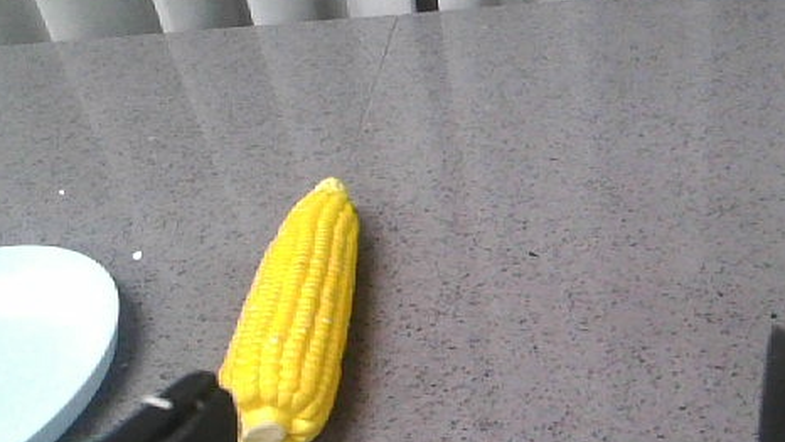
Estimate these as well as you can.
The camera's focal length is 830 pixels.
Straight-line from the fingertips, is the plate near (34, 306) at most 74 cm away? Answer in JSON.
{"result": true}
With the cob as the goal, is the required motion of the plate near (34, 306) to the left or to the right in the image? Answer in JSON.
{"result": "right"}
Does a forward translation of 9 cm carry the gripper's fingertips past the point level with the cob? Answer in JSON.
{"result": false}
